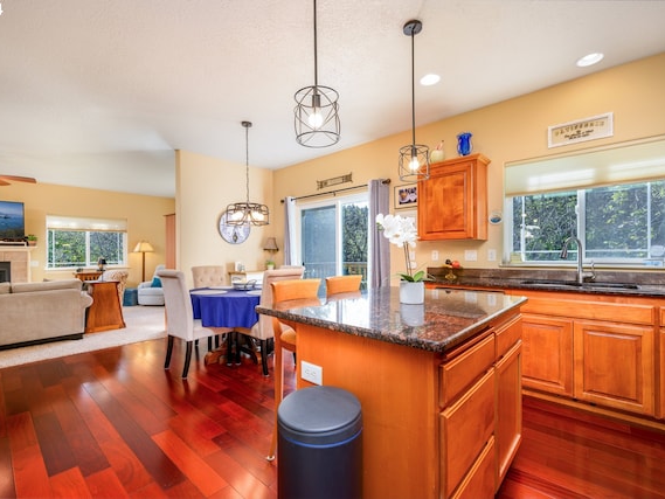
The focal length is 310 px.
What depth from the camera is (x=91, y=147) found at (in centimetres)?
464

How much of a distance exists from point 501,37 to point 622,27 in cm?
80

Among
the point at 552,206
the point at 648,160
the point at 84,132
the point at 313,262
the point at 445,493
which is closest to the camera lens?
the point at 445,493

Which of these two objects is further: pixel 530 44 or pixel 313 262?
pixel 313 262

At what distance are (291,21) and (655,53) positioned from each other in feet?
9.55

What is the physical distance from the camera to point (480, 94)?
126 inches

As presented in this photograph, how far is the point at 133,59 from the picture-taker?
2.53 meters

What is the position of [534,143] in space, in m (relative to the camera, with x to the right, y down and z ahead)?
(2.01, -1.06, 3.16)

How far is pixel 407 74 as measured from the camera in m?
2.83

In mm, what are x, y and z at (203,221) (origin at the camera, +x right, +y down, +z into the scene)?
(-2117, -459, 5028)

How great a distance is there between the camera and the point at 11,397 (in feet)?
8.21

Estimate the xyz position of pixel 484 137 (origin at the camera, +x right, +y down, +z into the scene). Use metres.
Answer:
(1.66, -1.23, 3.47)

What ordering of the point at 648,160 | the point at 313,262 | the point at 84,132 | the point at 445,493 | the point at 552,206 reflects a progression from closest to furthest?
the point at 445,493
the point at 648,160
the point at 552,206
the point at 84,132
the point at 313,262

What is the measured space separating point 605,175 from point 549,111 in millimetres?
791

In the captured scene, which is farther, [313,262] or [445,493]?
[313,262]

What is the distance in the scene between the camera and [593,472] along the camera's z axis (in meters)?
1.77

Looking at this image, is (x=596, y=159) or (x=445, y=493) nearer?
(x=445, y=493)

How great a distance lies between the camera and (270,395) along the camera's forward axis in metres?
2.61

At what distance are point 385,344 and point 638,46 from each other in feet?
10.5

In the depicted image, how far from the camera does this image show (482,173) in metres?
3.36

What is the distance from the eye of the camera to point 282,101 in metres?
3.30

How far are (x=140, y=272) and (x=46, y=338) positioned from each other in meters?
4.33

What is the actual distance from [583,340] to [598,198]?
1.42 meters
